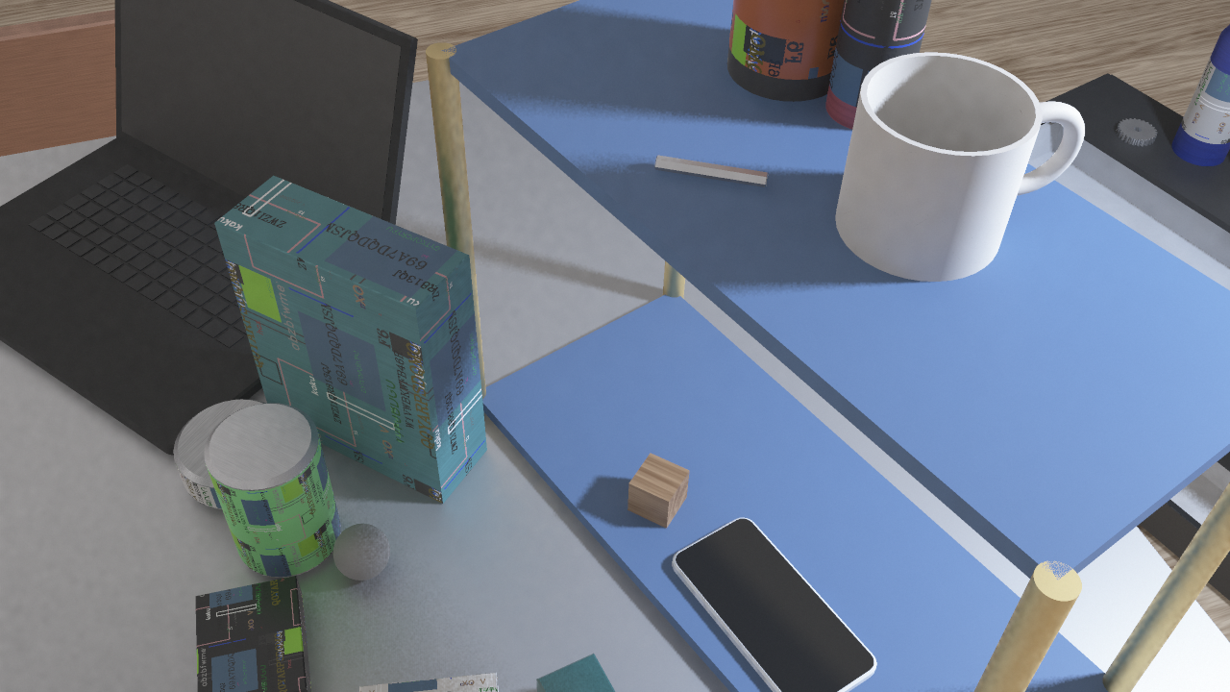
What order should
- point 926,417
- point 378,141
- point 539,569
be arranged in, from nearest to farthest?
point 926,417 → point 539,569 → point 378,141

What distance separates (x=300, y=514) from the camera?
31.09 inches

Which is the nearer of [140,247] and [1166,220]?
[140,247]

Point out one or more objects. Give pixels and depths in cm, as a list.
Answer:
- laptop [175,165]: 113.2 cm
- ball [361,552]: 80.8 cm

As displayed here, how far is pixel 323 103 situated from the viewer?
0.996m

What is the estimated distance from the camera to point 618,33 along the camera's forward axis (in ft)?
2.411

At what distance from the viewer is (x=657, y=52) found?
72.1 centimetres

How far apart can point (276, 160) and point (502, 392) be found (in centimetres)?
31.3

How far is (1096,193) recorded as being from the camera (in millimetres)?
1820

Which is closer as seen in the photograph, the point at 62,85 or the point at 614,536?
the point at 614,536

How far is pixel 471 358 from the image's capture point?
0.830 metres

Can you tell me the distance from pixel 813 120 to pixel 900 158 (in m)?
0.142

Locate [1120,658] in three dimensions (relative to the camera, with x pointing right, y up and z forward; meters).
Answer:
(0.323, -0.200, 0.752)

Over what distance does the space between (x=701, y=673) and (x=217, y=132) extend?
2.169 ft

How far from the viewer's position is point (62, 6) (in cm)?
283.8

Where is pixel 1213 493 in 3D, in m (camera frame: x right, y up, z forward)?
(0.951, -0.235, 1.873)

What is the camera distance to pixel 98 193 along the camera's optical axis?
1.103 meters

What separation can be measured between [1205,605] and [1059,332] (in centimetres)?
141.4
